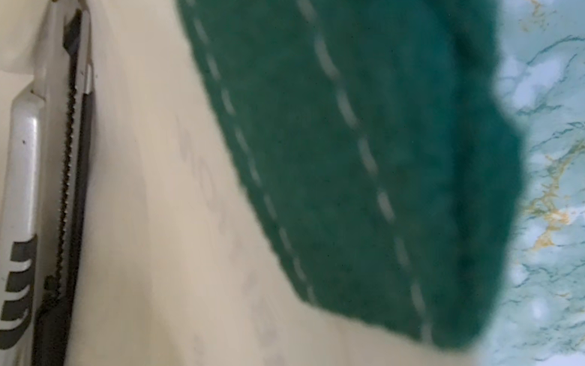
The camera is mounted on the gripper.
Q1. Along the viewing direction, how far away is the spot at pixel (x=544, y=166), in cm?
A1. 24

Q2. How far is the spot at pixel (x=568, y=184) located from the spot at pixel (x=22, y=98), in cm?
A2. 23

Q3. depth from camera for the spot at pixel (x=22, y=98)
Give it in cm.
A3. 16

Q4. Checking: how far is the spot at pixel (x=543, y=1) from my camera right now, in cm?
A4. 25

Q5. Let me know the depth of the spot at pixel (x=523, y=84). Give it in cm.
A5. 24

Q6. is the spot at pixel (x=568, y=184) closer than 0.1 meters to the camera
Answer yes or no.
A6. no

